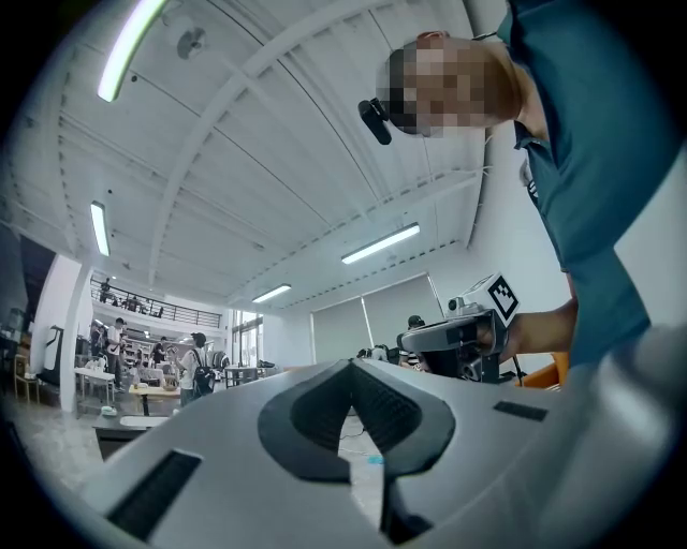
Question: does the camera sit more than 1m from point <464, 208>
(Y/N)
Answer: Y

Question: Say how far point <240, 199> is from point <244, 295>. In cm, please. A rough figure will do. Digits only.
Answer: 256

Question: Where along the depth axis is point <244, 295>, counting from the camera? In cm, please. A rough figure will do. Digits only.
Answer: 338

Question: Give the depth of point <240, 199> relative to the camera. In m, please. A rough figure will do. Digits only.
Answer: 1.51

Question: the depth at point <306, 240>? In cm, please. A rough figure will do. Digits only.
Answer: 238

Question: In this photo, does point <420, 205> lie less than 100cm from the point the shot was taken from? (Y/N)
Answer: N

